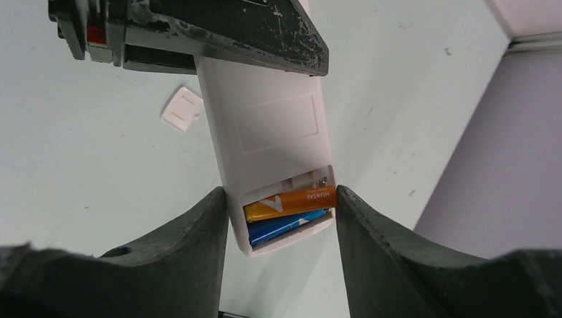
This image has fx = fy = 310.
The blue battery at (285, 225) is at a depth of 14.1 cm.
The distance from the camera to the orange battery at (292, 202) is 13.9 cm.
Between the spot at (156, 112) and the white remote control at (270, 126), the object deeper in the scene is the spot at (156, 112).
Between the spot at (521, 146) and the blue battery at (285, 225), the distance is 66.4 cm.
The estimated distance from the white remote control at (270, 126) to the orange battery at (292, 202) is 3.5 cm.
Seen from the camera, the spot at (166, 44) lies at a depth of 9.8 cm.
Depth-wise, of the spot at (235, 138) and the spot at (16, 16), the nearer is the spot at (235, 138).
